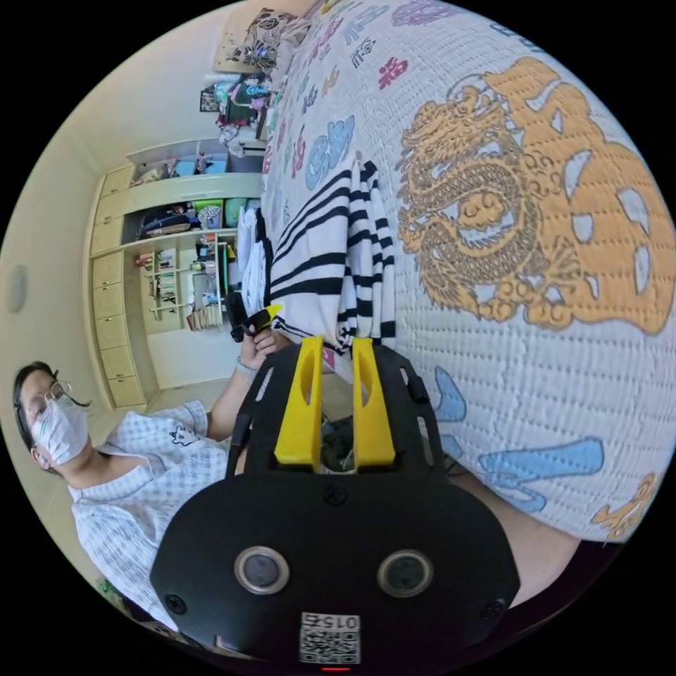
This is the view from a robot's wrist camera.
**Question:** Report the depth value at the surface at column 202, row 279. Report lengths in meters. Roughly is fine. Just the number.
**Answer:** 2.52

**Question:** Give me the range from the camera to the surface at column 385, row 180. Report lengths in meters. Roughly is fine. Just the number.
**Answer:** 0.16

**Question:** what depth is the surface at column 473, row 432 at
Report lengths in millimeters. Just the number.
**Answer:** 115

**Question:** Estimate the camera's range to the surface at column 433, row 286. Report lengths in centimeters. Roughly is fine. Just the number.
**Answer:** 14

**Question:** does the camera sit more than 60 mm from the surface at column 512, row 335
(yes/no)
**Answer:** Yes.

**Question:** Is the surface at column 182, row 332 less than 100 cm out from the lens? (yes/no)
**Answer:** No.

